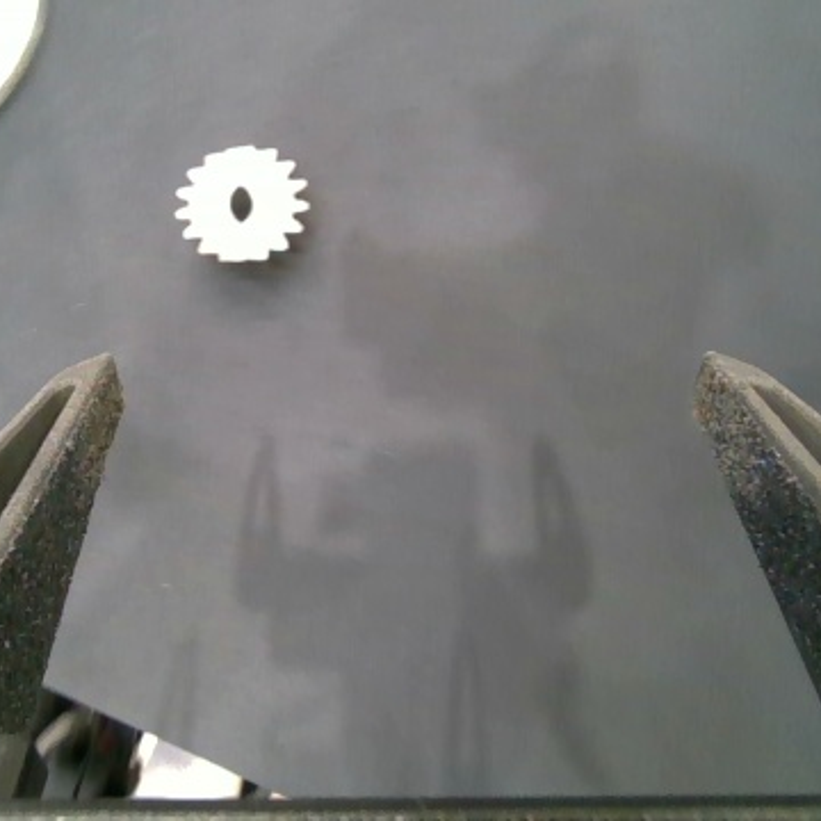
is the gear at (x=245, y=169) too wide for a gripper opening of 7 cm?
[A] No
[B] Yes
[A] No
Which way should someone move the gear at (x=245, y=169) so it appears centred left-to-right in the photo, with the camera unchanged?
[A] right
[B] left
[A] right
